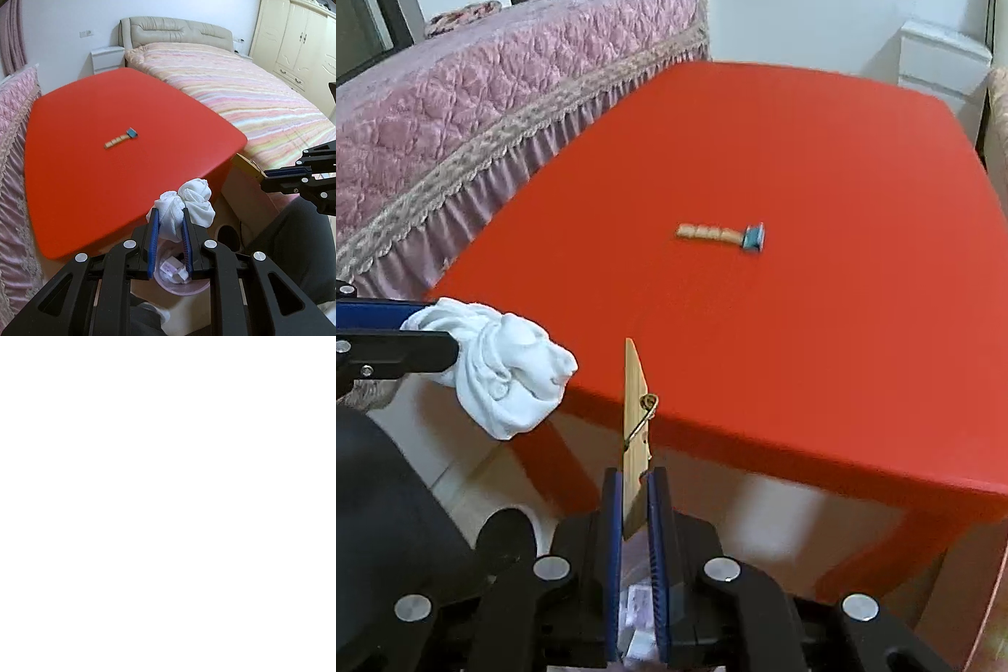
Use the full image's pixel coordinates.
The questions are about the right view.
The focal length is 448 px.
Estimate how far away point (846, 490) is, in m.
0.244
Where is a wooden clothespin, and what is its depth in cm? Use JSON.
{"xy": [632, 412], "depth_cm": 12.5}
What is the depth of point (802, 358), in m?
0.272
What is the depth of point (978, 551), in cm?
35.7
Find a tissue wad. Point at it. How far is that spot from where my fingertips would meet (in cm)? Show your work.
Where the fingertips would meet: at (632, 497), depth: about 12.9 cm
Tissue wad: at (513, 371), depth: about 16.4 cm
Ahead = object depth - fingertip depth = 16.4 - 12.9 = 3.5 cm
Right of the fingertips: about -4.5 cm
Down from the fingertips: about -3.8 cm
Total distance = sqrt(ahead^2 + right^2 + down^2) = sqrt(3.5^2 + (-4.5)^2 + (-3.8)^2) = 6.9 cm
